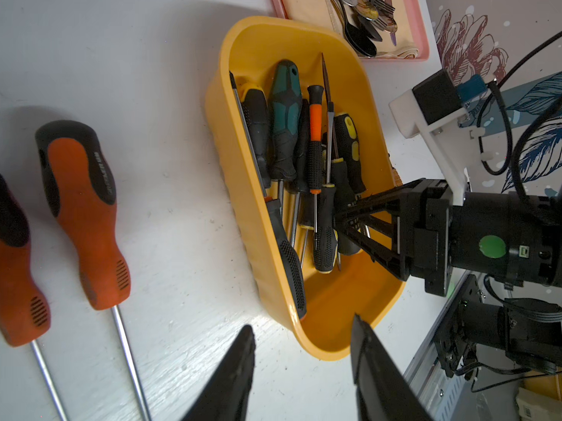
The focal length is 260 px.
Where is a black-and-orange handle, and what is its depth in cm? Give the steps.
Pixel: (75, 170)
Edge pixels: (66, 120), (104, 308)
Apparent size = sqrt((104 - 66)^2 + (308 - 120)^2) = 192 px
Real size: about 9.9 cm
Distance from the camera = focal length * real size / apparent size = 260 * 9.9 / 192 = 13.4 cm
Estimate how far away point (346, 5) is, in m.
0.350
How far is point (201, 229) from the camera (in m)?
0.200
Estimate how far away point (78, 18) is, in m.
0.166
